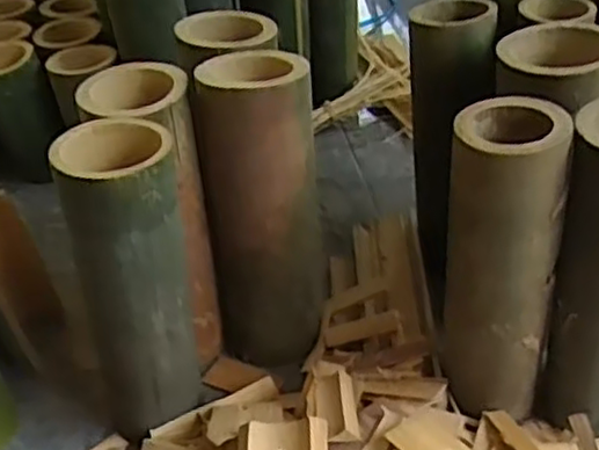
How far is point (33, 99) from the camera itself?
996mm

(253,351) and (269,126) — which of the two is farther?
(253,351)

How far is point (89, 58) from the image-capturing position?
1009 mm

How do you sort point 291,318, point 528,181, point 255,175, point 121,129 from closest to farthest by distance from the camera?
point 528,181 < point 121,129 < point 255,175 < point 291,318

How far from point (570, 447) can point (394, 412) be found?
0.14 metres

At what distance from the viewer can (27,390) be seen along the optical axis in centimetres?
77.2

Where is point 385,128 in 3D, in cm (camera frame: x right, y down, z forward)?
(12.3, -13.9, 114.0)

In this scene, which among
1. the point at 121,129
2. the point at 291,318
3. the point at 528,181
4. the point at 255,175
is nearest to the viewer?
the point at 528,181

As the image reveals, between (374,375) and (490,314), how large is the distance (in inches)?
5.44

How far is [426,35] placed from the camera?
0.72 meters

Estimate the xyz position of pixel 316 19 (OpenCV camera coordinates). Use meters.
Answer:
(0.023, -0.277, 1.072)

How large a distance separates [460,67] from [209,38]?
228mm

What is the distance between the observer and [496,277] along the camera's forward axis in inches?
22.58

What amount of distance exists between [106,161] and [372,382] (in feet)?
0.96

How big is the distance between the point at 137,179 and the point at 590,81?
346 mm

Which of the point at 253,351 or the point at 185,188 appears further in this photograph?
the point at 253,351

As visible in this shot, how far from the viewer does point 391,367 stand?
0.70 m

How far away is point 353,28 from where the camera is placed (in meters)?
1.09

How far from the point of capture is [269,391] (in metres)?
0.72

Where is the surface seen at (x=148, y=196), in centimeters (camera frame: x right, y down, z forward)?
(-10.5, -2.0, 55.7)

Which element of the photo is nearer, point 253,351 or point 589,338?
point 589,338

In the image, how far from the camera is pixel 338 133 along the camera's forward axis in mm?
1110

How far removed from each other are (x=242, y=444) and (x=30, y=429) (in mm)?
233
